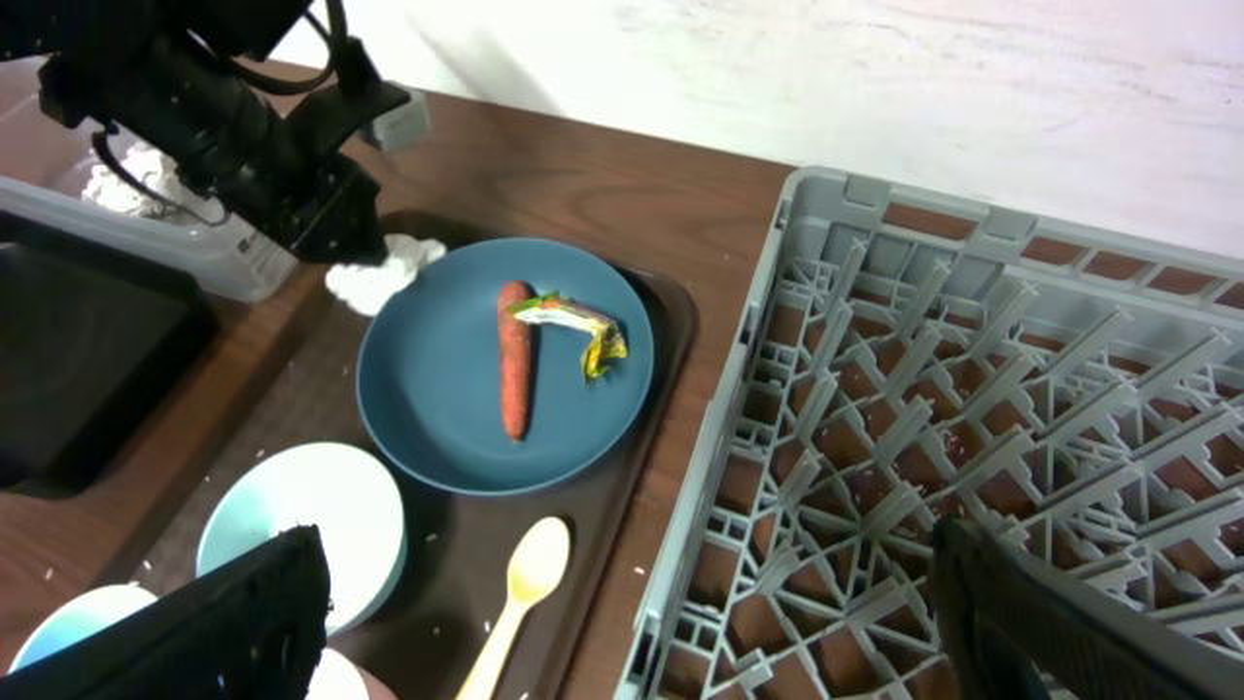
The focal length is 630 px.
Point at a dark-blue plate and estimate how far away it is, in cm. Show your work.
Position in the image: (430, 362)
Endpoints: (404, 470), (607, 267)
Size in the image = √((607 − 404)² + (470 − 267)²) = 287 px
Actual size ≈ 20.2 cm
Distance = focal length × actual size ÷ size in the image = 630 × 20.2 ÷ 287 = 44.3 cm
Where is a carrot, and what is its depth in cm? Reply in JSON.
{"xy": [512, 329], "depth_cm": 46.0}
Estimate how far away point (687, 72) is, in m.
0.550
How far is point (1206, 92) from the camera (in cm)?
42.8
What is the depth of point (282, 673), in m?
0.086
